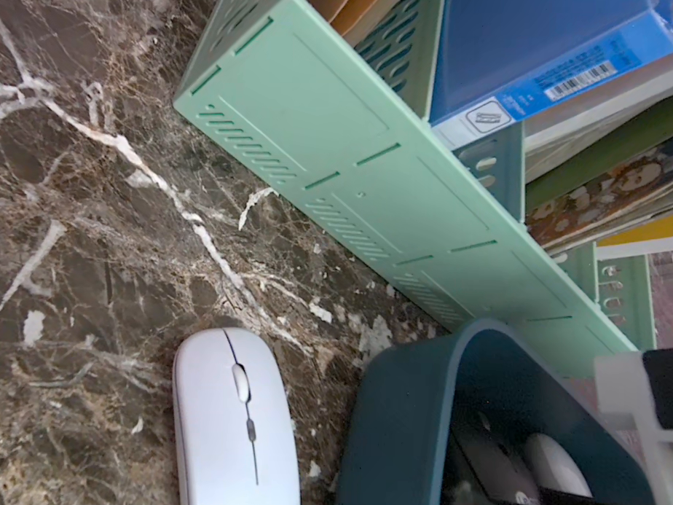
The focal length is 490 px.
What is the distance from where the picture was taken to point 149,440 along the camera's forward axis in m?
0.194

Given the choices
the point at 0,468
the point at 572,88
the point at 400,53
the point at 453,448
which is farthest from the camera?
the point at 453,448

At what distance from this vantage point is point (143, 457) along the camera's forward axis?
191 mm

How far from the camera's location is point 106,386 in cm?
18.4

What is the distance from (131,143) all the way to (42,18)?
6.5 cm

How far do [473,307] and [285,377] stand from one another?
0.461 feet

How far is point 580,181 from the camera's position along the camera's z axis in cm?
33.0

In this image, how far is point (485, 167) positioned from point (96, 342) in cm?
23.2

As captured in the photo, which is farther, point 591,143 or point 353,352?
point 591,143

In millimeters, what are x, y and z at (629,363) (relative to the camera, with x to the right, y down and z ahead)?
(114, 42, 241)

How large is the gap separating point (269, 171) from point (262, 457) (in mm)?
135

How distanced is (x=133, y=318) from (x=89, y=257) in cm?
3.1

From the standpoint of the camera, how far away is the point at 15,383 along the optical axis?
0.519 feet

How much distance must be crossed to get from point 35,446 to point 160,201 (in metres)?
0.111

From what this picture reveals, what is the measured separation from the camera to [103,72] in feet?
0.689

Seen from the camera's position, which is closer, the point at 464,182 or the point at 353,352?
the point at 464,182

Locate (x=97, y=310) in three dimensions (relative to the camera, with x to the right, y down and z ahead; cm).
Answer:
(-9.9, 2.3, 18.7)

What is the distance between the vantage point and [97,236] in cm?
19.3

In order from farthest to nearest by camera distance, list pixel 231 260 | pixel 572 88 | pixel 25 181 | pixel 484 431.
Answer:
pixel 484 431, pixel 231 260, pixel 572 88, pixel 25 181

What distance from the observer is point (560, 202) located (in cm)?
33.2

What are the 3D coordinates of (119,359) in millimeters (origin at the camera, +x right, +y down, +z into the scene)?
(-91, 42, 190)

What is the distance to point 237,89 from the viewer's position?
220mm

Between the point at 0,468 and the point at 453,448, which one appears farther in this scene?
the point at 453,448
